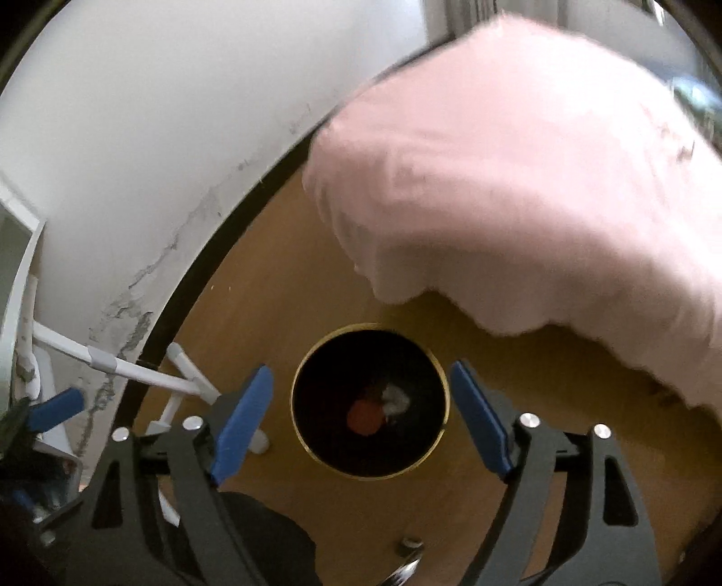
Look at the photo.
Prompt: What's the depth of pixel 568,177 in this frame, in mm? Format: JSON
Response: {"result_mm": 278}

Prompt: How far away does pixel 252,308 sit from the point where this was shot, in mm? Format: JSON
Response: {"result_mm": 789}

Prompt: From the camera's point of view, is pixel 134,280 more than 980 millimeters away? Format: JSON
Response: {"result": false}

